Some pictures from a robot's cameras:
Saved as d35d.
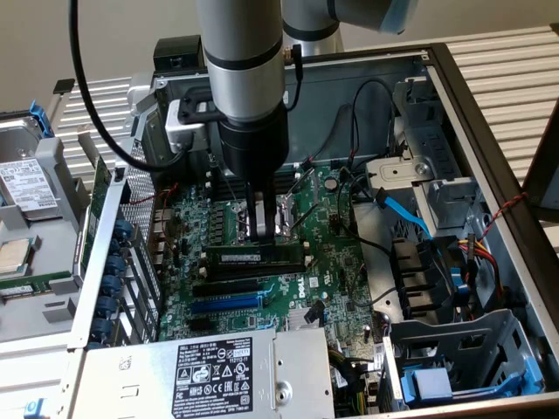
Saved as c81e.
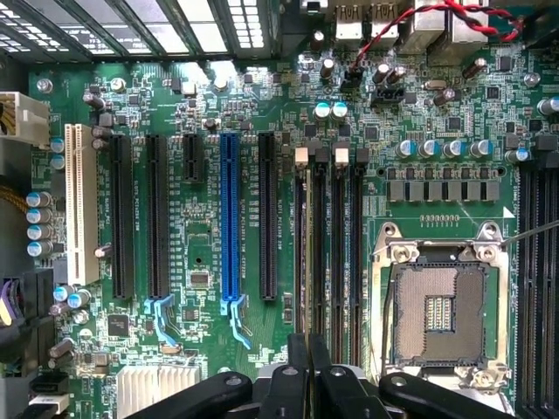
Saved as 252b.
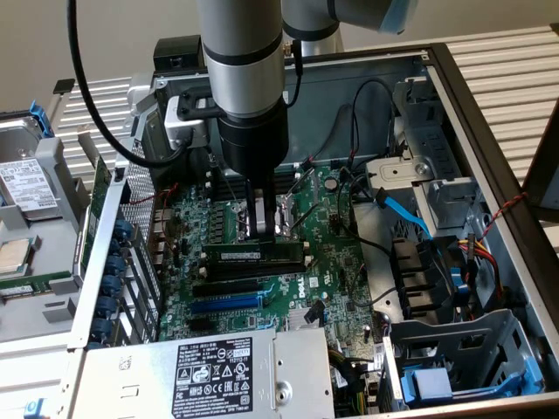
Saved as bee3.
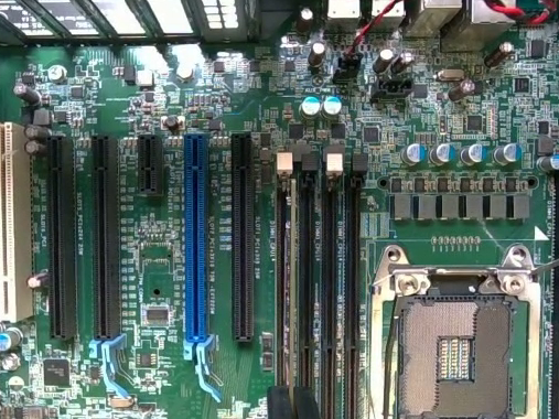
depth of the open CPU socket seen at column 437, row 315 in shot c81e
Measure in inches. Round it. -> 8
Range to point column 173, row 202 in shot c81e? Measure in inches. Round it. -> 8
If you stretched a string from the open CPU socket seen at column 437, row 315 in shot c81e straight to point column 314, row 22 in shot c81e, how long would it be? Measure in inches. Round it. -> 7
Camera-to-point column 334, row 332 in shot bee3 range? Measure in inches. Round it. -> 8
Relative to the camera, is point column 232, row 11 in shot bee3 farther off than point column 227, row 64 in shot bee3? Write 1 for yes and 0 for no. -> 0
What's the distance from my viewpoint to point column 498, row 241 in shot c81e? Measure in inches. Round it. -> 7
